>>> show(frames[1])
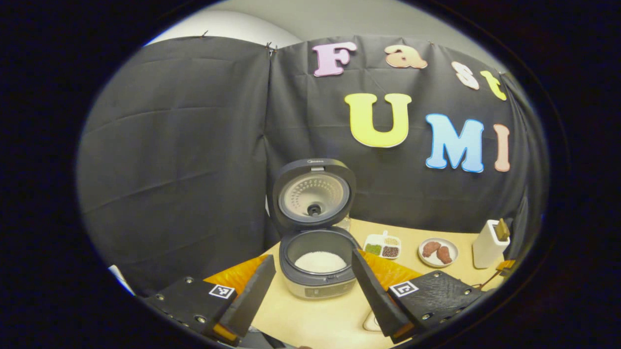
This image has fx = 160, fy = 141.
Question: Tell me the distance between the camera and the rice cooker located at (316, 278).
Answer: 302 mm, roughly.

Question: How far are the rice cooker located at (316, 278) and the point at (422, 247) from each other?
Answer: Straight line: 497 mm.

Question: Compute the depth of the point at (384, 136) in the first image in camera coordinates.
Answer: Estimated at 695 mm.

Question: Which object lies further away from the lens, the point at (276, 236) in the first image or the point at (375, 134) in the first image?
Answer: I'd go with the point at (276, 236) in the first image.

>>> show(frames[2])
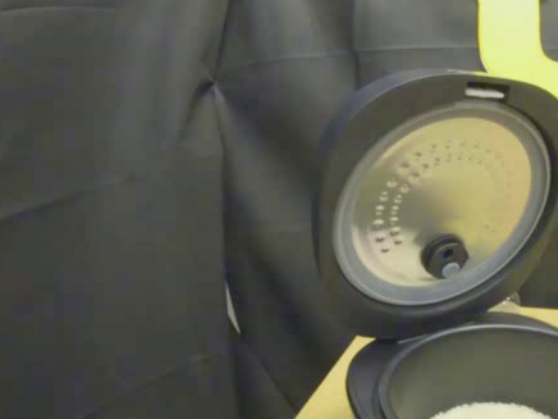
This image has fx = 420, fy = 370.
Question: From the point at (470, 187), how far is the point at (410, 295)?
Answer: Around 126 mm, point to point.

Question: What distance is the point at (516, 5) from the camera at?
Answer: Looks like 596 mm.

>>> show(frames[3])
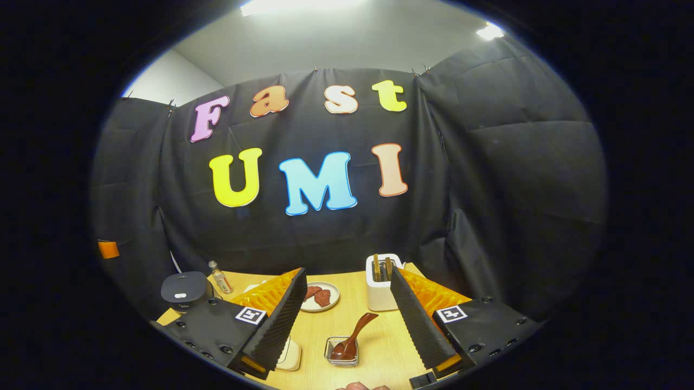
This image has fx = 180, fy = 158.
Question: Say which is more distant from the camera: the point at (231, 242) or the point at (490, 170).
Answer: Farther: the point at (231, 242)

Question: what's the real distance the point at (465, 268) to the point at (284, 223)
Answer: It comes to 942 mm.

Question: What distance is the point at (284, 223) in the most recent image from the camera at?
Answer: Depth: 796 mm.

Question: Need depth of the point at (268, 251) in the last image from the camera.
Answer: Somewhere near 790 mm.

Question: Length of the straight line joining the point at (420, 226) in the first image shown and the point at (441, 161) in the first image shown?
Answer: It's about 415 mm.

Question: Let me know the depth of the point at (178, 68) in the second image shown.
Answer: About 794 mm from the camera.

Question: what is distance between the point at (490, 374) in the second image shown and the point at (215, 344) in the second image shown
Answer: Best guess: 601 mm.

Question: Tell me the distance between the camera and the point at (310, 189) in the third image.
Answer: About 803 mm.

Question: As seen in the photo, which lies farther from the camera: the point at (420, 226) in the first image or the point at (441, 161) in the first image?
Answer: It's the point at (420, 226) in the first image.

